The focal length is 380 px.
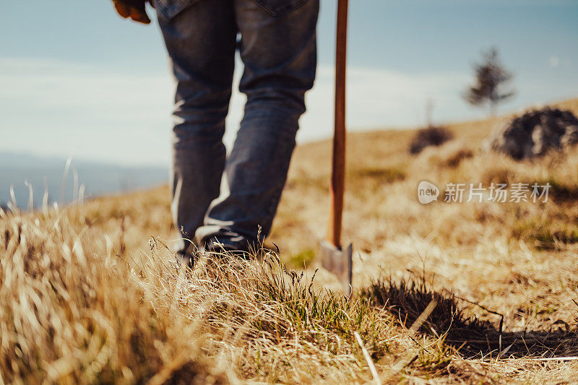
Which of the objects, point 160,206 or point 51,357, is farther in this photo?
point 160,206

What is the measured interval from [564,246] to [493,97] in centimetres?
3695

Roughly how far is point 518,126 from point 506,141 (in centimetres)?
19

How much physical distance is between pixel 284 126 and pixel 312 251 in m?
1.56

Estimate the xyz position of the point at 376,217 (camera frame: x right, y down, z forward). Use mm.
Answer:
(806, 232, 3471)

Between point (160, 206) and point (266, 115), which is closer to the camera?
point (266, 115)

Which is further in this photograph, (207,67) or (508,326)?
(207,67)

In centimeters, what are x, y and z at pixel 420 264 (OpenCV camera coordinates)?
(65, 35, 187)

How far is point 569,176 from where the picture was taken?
109 inches

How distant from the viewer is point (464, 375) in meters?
0.86

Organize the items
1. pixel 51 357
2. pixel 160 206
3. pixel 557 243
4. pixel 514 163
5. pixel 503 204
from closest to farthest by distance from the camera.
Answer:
pixel 51 357 → pixel 557 243 → pixel 503 204 → pixel 514 163 → pixel 160 206

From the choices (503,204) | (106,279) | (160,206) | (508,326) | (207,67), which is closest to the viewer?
(106,279)

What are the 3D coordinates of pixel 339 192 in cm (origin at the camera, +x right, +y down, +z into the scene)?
(22, 0, 167)

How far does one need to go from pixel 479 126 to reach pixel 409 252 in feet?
41.0

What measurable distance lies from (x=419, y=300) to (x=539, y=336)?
366 mm

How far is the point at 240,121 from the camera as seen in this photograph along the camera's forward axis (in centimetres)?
144

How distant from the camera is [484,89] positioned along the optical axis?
3297 centimetres

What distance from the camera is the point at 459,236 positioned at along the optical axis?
7.82 ft

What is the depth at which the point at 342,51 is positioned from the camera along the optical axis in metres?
1.62

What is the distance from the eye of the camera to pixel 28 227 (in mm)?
876

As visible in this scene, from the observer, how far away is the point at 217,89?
152 cm

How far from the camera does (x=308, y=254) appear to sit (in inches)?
106

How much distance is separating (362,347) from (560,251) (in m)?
1.56
